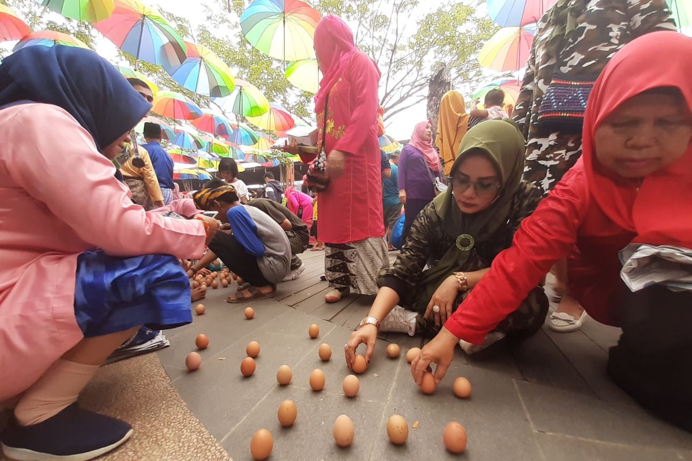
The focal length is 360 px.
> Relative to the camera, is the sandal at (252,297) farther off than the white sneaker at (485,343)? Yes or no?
yes
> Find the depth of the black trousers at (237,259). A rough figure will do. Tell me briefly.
Roughly 187cm from the viewpoint.
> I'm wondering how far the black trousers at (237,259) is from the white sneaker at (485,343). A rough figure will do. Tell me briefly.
Just about 126cm.
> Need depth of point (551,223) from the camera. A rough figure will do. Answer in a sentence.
The depth is 97cm.
